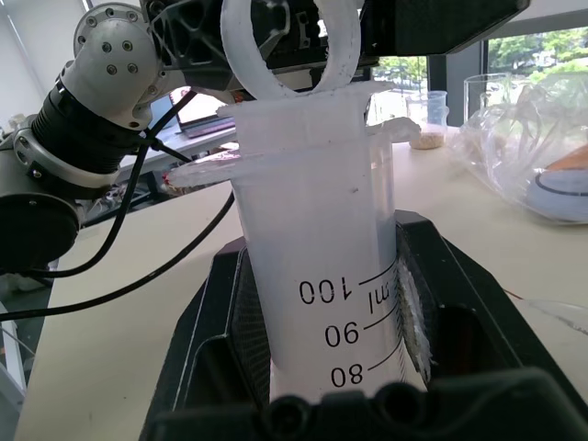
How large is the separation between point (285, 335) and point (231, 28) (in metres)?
0.064

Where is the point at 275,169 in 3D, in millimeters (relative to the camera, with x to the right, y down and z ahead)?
(-3, -10, 69)

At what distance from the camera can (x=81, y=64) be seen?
20.3 centimetres

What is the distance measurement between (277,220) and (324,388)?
4.0 cm

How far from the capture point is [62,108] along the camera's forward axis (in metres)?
0.215

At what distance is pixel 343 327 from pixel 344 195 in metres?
0.028

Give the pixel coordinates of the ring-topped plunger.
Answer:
(289, 42)

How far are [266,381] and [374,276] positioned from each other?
0.103 ft

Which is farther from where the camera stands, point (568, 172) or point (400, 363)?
point (568, 172)

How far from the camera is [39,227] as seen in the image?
0.234 meters

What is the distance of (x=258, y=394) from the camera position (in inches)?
2.70

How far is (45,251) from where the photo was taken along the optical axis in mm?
244

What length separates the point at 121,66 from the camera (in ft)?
0.668

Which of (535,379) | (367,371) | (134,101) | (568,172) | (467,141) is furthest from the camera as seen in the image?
(467,141)

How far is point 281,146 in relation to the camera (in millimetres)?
69

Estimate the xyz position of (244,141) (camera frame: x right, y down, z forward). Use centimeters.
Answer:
(-0.9, -1.5, 7.2)

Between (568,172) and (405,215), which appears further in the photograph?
(568,172)

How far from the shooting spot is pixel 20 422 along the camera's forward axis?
0.252 metres
